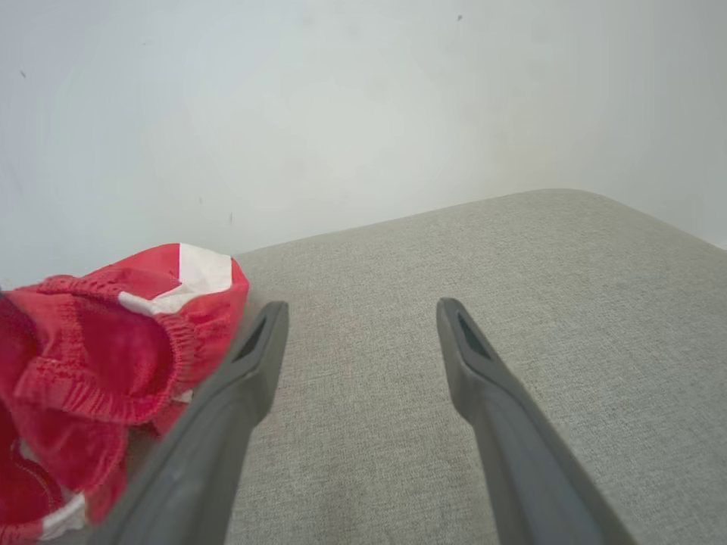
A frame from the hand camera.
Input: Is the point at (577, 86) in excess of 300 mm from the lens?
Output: yes
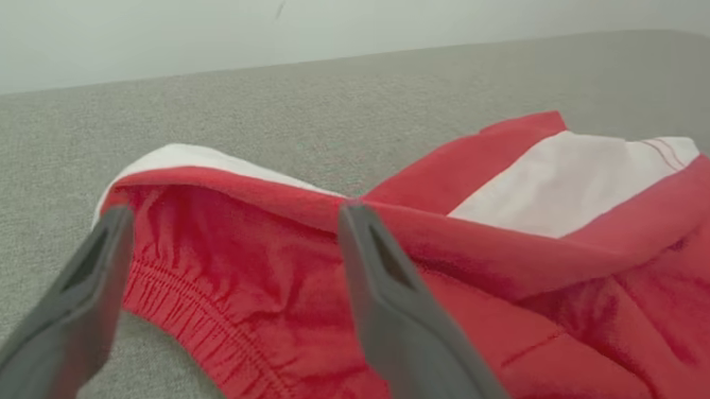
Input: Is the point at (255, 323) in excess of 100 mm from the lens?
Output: yes
